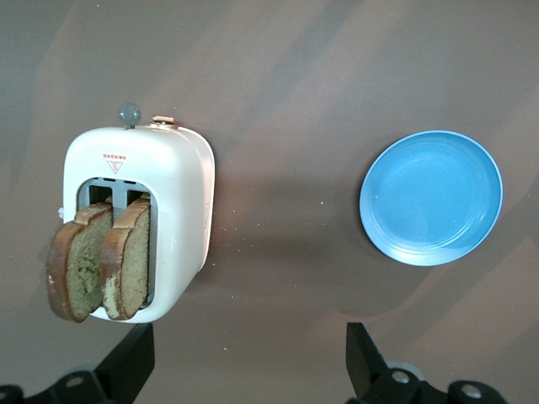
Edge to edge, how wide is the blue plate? 199mm
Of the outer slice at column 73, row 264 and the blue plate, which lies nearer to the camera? the outer slice
